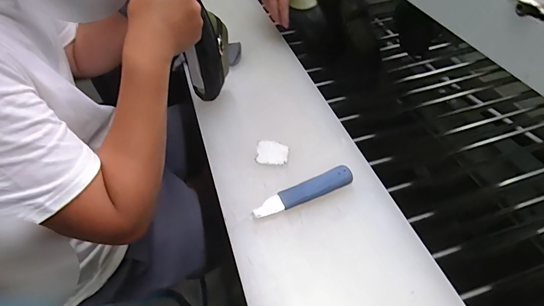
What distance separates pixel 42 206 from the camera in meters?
0.375

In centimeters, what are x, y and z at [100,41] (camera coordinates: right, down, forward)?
(-31.2, -20.1, 65.1)

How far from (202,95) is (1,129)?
14.54 inches

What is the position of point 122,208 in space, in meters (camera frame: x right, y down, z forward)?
(-0.177, 0.065, 0.426)

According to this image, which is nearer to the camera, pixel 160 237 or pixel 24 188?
pixel 24 188

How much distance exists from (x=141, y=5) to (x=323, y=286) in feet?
1.355

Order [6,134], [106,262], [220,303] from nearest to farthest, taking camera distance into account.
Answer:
[6,134] → [106,262] → [220,303]

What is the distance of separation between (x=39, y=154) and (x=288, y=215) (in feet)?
1.028

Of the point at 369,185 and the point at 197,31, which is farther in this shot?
the point at 369,185

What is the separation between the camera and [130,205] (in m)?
0.429

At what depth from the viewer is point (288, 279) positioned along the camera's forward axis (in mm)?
461

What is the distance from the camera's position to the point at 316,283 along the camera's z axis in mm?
457

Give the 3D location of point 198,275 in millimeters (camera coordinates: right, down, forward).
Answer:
(-160, 266, 780)

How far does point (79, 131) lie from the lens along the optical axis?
0.474 metres

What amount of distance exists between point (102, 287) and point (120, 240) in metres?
0.234

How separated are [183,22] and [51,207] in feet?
0.872

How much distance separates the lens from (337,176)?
1.752ft

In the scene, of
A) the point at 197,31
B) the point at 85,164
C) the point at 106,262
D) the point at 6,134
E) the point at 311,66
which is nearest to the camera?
the point at 6,134

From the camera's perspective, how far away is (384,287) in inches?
17.37

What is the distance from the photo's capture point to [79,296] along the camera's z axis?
614mm

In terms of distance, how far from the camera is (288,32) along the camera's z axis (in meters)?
0.955

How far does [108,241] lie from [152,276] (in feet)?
0.758

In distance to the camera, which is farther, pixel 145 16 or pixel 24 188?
pixel 145 16
